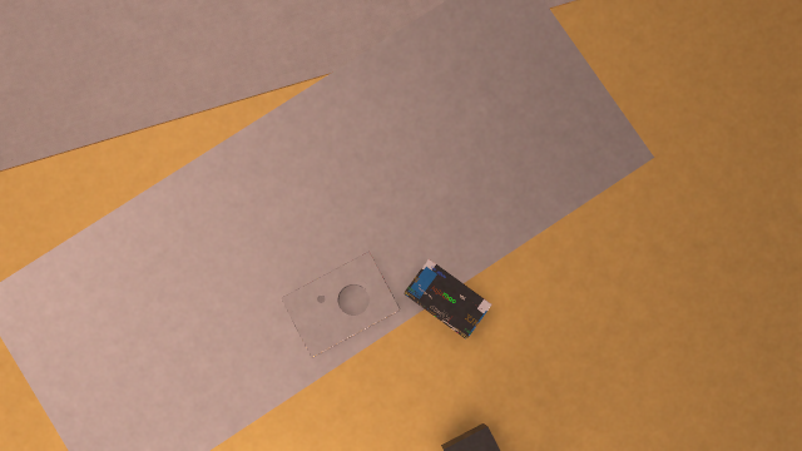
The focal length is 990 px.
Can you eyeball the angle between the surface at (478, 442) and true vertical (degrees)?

90°

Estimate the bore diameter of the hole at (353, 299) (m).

0.031 m

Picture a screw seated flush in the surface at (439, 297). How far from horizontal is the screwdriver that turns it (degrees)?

90°

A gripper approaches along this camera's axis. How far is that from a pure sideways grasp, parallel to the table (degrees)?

82°

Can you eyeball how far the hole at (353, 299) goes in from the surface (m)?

0.013 m

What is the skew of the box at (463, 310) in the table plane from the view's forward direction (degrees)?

54°

